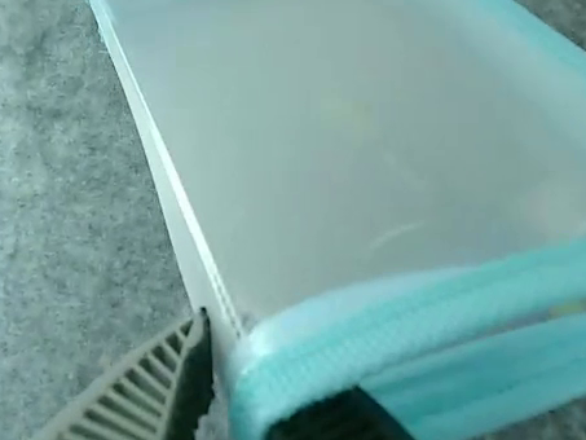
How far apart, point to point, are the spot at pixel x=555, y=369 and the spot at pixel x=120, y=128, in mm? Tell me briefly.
171 mm or so.
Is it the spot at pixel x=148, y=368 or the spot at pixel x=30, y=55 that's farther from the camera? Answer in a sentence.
The spot at pixel x=30, y=55 is further.
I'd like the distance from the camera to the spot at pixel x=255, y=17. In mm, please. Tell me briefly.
219 mm, roughly.
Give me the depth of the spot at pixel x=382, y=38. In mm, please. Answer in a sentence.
It's roughly 216 mm from the lens.
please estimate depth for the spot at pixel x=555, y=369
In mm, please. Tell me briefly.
Roughly 126 mm.
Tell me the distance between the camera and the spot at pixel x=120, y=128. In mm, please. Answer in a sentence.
It's roughly 225 mm from the lens.
